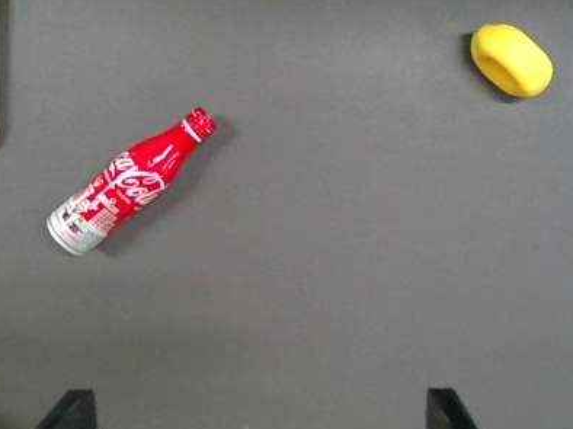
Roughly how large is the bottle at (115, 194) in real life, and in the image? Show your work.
Actual size ~ 19.4 cm
Edges: (57, 243), (210, 115)
Size in the image = sqrt((210 - 57)**2 + (243 - 115)**2) = 199 px
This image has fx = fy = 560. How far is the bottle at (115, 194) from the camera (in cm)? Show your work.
Depth = focal length * actual size / size in the image = 560 * 19.4 / 199 = 54.6 cm
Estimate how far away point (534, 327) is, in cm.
60.8
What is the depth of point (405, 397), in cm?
61.4
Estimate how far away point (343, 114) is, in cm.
57.6
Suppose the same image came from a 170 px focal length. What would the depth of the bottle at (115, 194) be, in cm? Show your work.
Depth = focal length * actual size / size in the image = 170 * 19.4 / 199 = 16.6 cm
